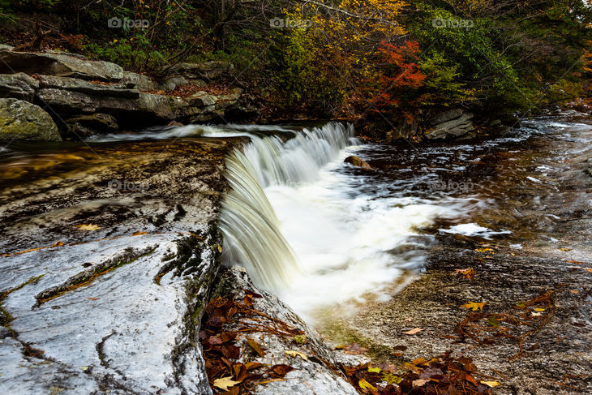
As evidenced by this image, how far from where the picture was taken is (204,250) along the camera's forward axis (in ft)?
8.84

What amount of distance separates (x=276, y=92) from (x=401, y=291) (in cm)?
1070

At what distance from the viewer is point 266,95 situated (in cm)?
1321

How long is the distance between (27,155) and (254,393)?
5301mm

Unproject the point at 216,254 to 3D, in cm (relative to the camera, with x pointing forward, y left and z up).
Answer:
(280, 62, -44)

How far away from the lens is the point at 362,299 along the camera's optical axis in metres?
3.90

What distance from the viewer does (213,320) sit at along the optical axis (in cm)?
226

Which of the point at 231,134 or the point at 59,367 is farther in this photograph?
the point at 231,134

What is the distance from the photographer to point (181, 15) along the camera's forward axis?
12286 millimetres

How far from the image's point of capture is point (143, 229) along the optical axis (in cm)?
292

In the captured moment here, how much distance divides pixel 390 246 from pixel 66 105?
279 inches

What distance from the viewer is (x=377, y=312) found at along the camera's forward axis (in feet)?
11.7

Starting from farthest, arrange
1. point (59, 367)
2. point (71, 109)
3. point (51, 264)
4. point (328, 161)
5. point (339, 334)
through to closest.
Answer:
point (328, 161) → point (71, 109) → point (339, 334) → point (51, 264) → point (59, 367)

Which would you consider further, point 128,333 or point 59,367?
point 128,333

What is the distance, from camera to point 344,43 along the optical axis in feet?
39.8

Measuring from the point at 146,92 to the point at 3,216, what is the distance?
7.09 meters

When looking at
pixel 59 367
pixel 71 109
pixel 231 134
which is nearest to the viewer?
pixel 59 367

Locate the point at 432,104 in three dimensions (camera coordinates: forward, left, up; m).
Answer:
(13.32, -4.82, 3.31)

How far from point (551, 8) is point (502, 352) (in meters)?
20.6

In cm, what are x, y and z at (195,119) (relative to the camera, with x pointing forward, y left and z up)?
(1012, 283, 218)

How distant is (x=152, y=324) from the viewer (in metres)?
1.71

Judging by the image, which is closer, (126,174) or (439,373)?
(439,373)

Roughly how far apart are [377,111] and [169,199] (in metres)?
11.4
